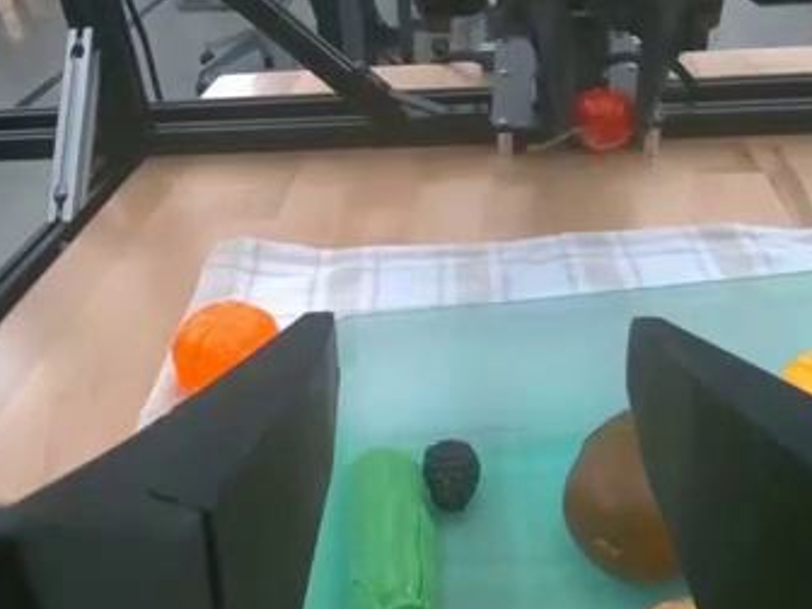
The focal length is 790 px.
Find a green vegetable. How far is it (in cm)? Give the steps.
Pixel: (392, 542)
Endpoints: (349, 561), (433, 561)
Span in pixels = 433 − 349 = 84 px
Actual span ≈ 2.9 cm
Depth = focal length × actual span / span in pixels = 790 × 2.9 / 84 = 27.3 cm
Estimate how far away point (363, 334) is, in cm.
31.5
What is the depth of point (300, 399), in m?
0.08
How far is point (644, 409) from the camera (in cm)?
10.1
